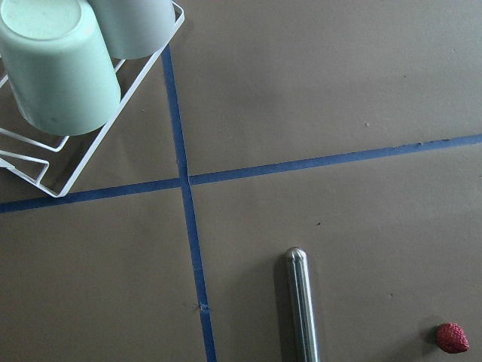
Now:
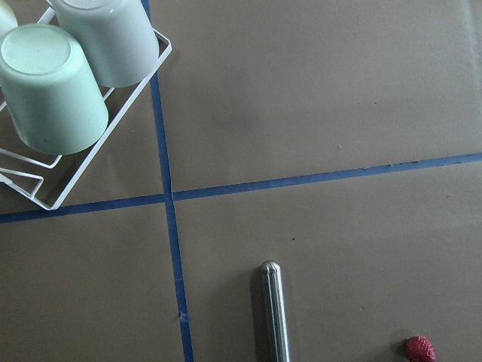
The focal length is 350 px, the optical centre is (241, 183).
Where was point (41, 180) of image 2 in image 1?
[46, 165]
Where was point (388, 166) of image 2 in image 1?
[419, 144]
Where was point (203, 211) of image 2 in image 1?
[222, 196]
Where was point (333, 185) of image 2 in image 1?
[360, 165]
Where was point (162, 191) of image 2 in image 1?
[177, 175]
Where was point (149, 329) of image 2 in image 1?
[168, 322]
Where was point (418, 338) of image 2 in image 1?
[450, 325]
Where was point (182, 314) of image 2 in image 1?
[202, 305]
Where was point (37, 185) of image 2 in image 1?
[42, 170]
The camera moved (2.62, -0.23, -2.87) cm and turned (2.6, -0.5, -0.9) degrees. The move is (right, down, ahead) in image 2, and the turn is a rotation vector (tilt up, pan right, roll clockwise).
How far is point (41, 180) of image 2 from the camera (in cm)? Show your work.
In image 1: (46, 165)
Lens distortion: small
With the camera's turn undone = (46, 165) rotated by (-2.6, 0.5, 0.9) degrees = (50, 178)
Parallax in x = 50 − 41 = 9 px, too small to triangulate
Depth ≈ 37.4 cm
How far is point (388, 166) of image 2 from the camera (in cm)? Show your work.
In image 1: (419, 144)
Lens distortion: small
With the camera's turn undone = (419, 144) rotated by (-2.6, 0.5, 0.9) degrees = (423, 163)
Parallax in x = 423 − 388 = 35 px
Pixels from centre = 423 − 241 = 182 px
Depth = (focal length × move right − pixels from centre × move ahead) / parallax = (350 × 2.62 − 182 × (-2.87)) / 35 = (917 − (-522.34)) / 35 = 1439.34 / 35 = 41.1 cm
